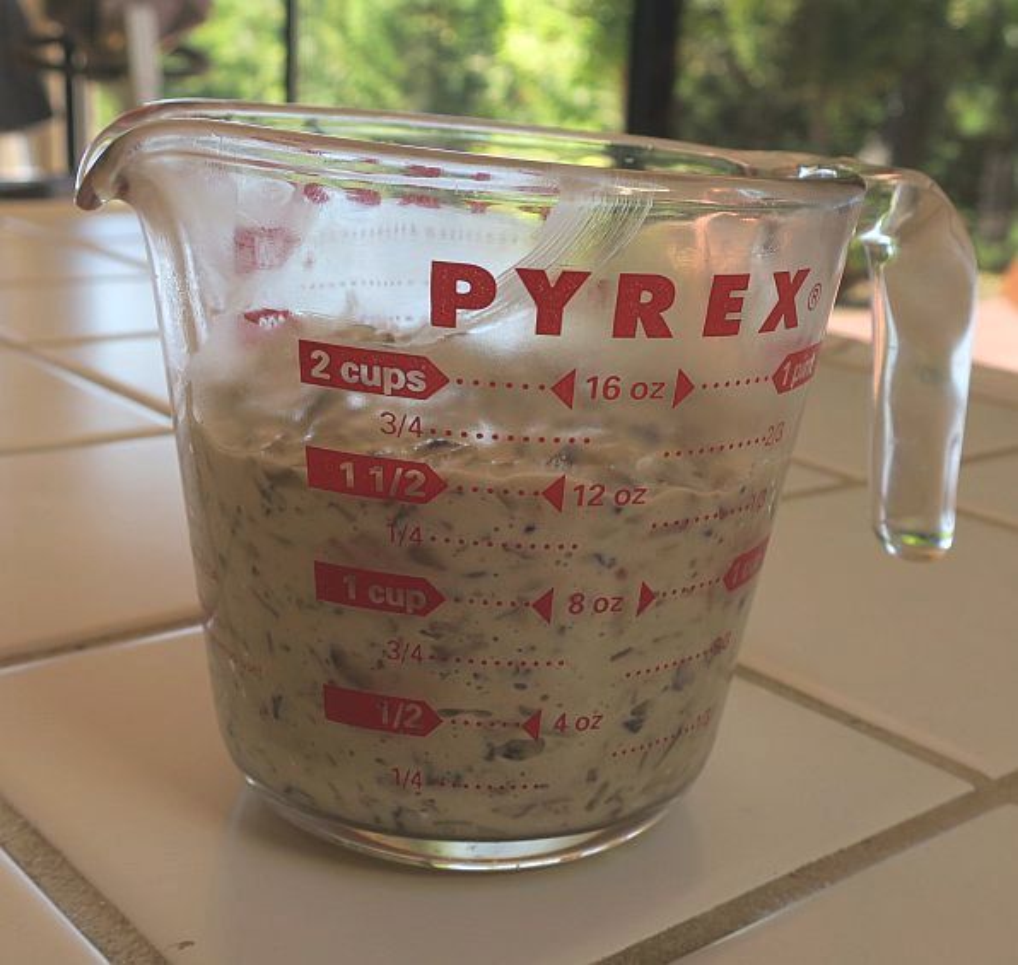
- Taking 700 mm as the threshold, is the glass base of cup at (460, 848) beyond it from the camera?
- No.
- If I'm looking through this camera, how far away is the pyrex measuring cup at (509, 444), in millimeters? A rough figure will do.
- 326 mm.
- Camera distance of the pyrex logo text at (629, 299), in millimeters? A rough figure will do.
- 322 mm.
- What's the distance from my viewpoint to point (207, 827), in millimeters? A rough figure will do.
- 363 mm.
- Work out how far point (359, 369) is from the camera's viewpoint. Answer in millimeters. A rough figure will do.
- 327 mm.
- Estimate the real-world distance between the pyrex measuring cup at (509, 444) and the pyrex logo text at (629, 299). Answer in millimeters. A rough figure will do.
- 28 mm.
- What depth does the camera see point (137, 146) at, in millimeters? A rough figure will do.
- 332 mm.
